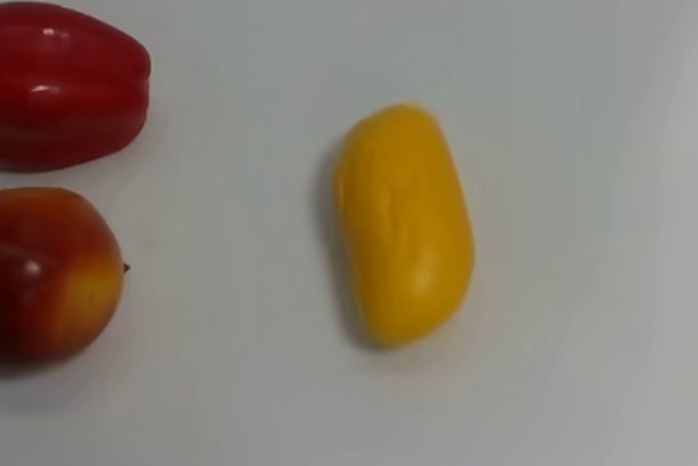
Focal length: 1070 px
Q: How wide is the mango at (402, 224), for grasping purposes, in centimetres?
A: The mango at (402, 224): about 6.1 cm.
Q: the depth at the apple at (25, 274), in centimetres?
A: It's 43.5 cm away.
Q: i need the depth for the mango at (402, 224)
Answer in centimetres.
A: 47.1 cm or so.
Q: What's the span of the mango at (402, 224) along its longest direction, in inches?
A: Looks like 4.4 in.
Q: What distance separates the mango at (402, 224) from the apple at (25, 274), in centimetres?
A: Roughly 15.7 cm in a straight line.
